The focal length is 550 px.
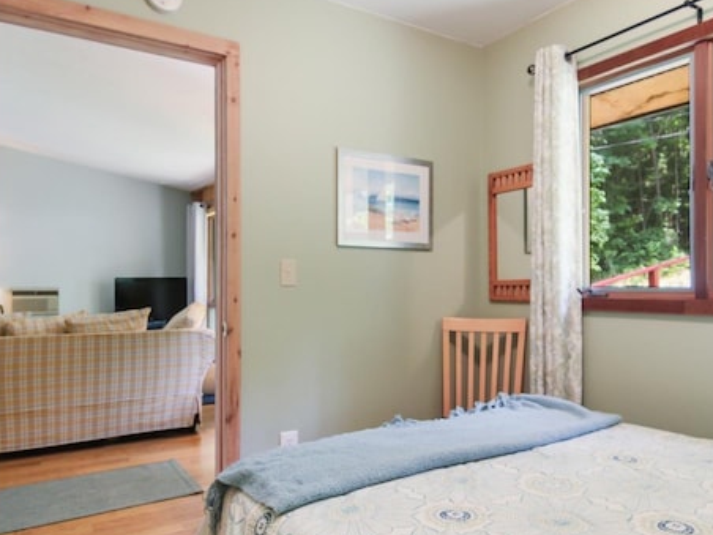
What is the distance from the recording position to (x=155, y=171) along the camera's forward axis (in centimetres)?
708

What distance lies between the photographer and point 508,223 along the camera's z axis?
2803 mm

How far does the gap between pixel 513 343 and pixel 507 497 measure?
160 cm

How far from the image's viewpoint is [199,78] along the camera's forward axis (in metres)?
3.90

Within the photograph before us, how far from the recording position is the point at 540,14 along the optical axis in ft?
8.68

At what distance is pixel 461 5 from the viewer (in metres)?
2.58

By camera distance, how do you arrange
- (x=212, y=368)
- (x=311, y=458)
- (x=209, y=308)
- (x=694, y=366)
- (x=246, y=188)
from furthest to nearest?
(x=209, y=308) → (x=212, y=368) → (x=246, y=188) → (x=694, y=366) → (x=311, y=458)

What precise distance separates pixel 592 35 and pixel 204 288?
6095mm

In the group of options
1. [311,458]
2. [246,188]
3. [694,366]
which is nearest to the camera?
[311,458]

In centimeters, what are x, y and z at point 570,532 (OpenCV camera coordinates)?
(41, 51, 101)

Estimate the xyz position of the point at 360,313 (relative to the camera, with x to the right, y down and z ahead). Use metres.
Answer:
(0.02, 0.22, 2.62)

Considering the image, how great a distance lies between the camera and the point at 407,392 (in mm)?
2751

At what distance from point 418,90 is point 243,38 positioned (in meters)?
0.91

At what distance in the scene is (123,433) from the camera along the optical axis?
399 cm

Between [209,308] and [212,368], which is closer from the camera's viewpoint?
[212,368]

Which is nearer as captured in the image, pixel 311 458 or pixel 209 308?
pixel 311 458

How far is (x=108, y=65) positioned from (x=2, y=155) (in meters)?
3.77

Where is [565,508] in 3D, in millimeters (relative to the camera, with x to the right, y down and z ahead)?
(449, 518, 1125)

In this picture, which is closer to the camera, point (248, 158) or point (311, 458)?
point (311, 458)

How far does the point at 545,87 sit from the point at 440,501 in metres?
1.97

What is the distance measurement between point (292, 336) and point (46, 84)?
3397 mm

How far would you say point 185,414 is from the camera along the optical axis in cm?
423

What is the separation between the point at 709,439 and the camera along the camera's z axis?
1.79 metres
